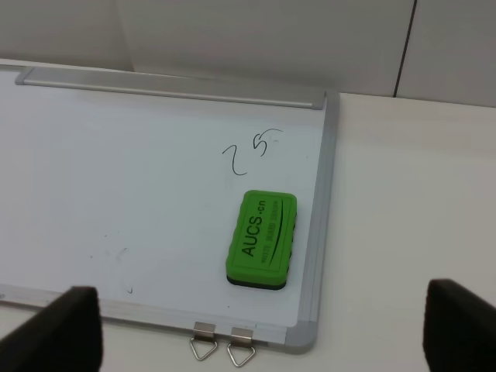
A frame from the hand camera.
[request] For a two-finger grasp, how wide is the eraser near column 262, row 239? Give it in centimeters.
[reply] About 5.7 centimeters.
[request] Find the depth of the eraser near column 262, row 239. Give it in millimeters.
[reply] About 448 millimeters.
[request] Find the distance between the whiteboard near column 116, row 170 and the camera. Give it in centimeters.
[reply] About 56.7 centimeters.
